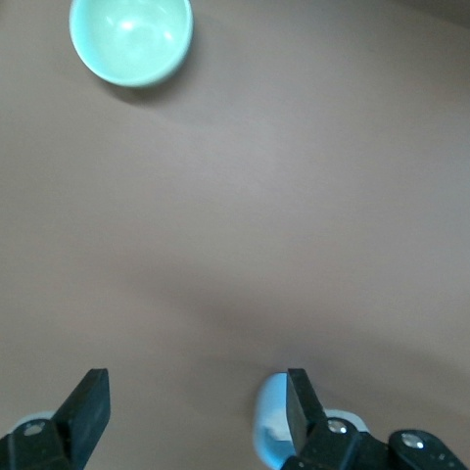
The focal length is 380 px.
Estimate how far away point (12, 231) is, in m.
0.49
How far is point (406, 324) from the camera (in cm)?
48.0
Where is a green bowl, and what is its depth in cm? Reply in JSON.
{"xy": [132, 41], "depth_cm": 45.4}
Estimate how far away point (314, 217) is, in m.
0.47
